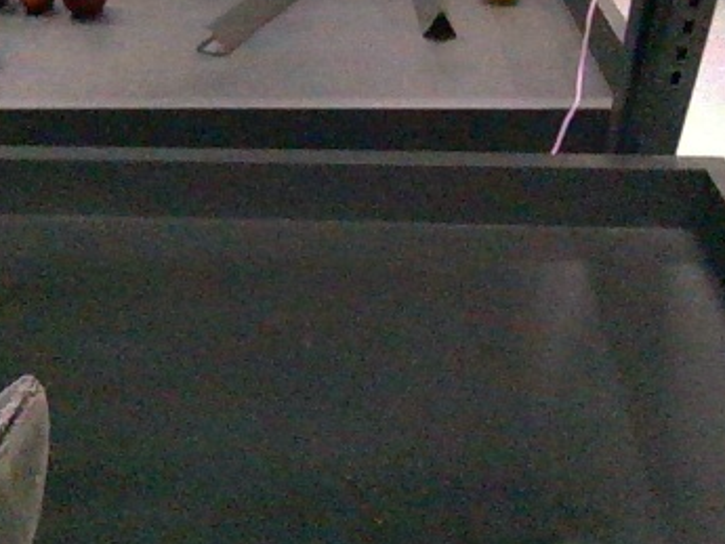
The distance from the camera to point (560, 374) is 68.2 cm.
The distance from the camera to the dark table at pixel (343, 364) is 68.7 cm.
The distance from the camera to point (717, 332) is 72.6 cm.
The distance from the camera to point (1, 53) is 118.7 cm.
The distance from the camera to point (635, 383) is 67.8 cm.
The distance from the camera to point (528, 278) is 78.3 cm.
